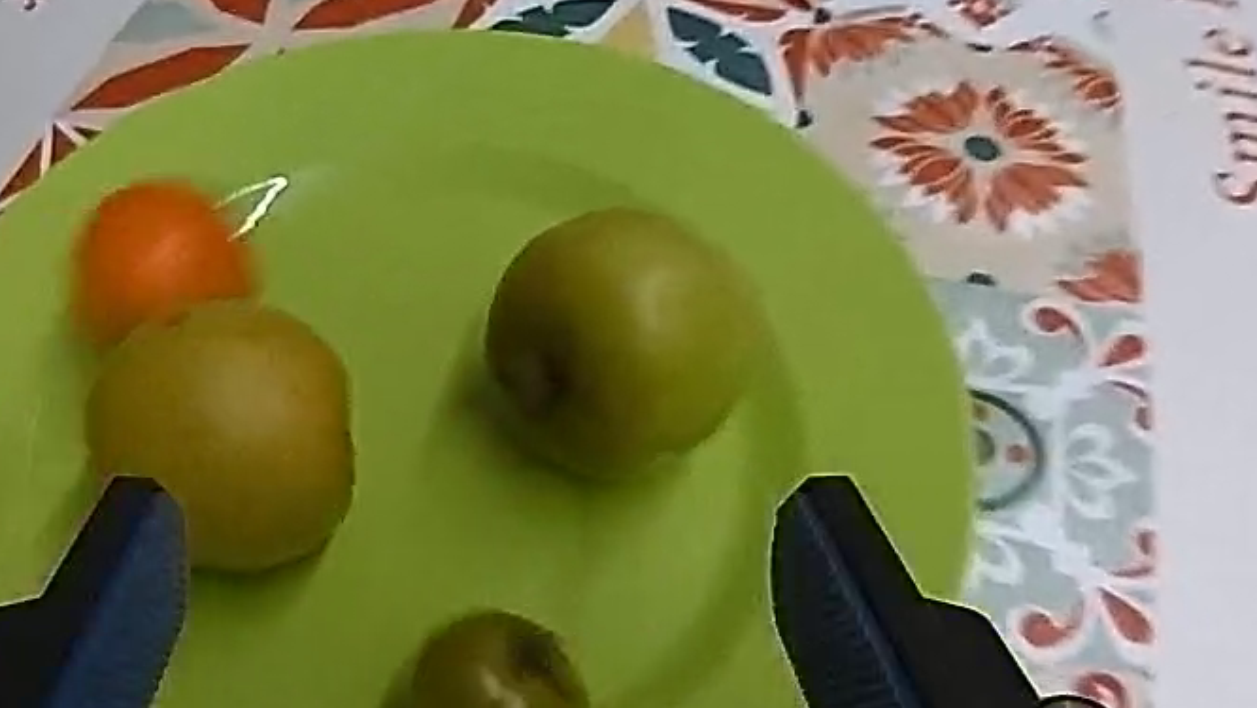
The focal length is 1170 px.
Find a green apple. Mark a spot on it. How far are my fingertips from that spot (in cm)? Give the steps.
Where the fingertips would meet: at (489, 505), depth ≈ 12.9 cm
Green apple: at (625, 329), depth ≈ 19.6 cm
Forward = object depth − fingertip depth = 19.6 − 12.9 = 6.7 cm
Right of the fingertips ≈ 2.4 cm
Down from the fingertips ≈ -1.2 cm
Straight-line distance = √(forward² + right² + down²) = √(6.7² + 2.4² + (-1.2)²) = 7.2 cm
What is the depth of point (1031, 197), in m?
0.272
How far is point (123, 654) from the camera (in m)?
0.099
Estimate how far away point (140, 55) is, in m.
0.335
